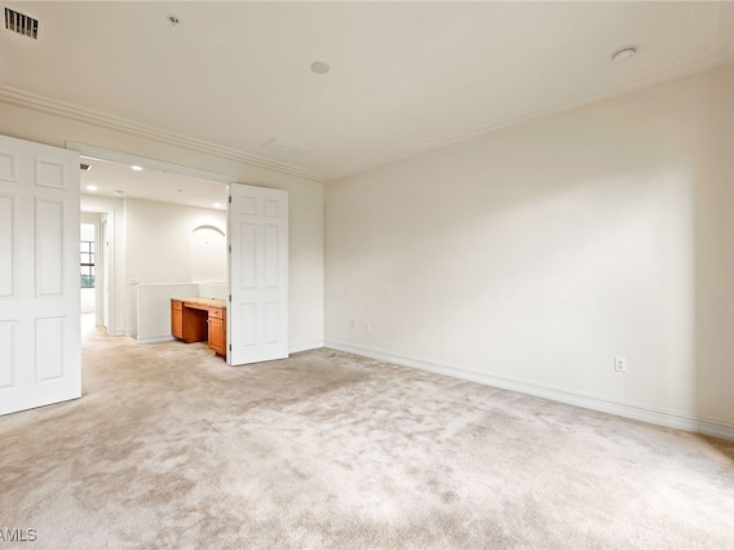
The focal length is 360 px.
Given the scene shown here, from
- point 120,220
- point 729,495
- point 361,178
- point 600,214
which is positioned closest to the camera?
point 729,495

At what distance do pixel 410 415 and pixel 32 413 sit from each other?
10.7 ft

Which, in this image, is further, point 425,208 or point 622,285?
point 425,208

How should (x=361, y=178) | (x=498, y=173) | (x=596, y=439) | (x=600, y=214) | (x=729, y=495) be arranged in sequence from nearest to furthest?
(x=729, y=495)
(x=596, y=439)
(x=600, y=214)
(x=498, y=173)
(x=361, y=178)

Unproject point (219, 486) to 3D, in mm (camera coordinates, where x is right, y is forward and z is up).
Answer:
(-841, 2015, -1199)

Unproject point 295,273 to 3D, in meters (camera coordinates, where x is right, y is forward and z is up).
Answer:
(-1.12, 5.53, 0.03)

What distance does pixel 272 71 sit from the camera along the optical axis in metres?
2.80

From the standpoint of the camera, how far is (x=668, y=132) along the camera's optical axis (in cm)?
289

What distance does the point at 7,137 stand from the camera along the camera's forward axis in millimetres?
3012

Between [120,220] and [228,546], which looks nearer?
[228,546]

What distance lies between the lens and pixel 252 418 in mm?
2963

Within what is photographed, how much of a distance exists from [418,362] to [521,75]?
3256 millimetres

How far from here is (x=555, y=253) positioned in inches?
136

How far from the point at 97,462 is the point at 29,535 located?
0.65m

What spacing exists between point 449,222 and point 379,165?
148 cm

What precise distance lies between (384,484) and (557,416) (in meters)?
1.83

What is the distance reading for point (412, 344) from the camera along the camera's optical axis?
4660 mm

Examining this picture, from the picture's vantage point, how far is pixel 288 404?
3289 millimetres

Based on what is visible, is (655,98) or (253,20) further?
(655,98)

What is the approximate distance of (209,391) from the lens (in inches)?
143

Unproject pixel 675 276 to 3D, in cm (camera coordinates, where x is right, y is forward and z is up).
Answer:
(241, 285, -2)

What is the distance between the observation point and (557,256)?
343 cm

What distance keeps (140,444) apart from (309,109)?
314 cm
